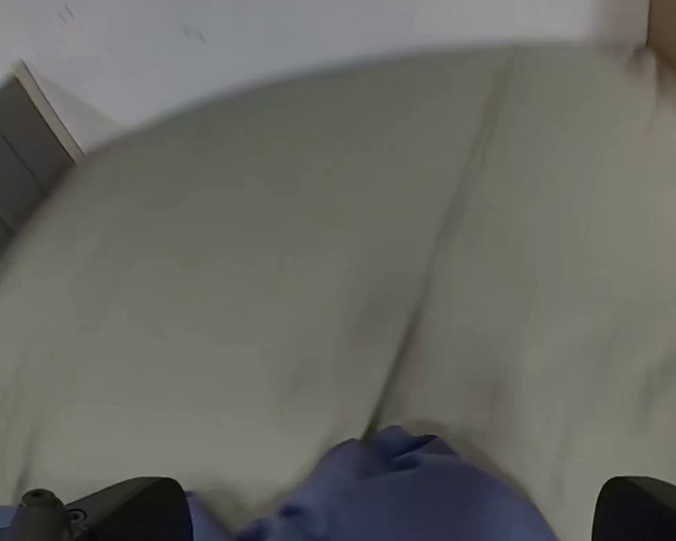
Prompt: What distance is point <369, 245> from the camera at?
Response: 34.3 cm

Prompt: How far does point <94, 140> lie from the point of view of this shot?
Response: 105.7 cm

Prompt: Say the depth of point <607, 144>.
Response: 34.6 cm

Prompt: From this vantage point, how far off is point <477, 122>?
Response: 43.1 cm

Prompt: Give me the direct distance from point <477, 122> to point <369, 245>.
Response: 22.4 cm

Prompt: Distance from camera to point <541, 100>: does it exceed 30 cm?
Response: Yes

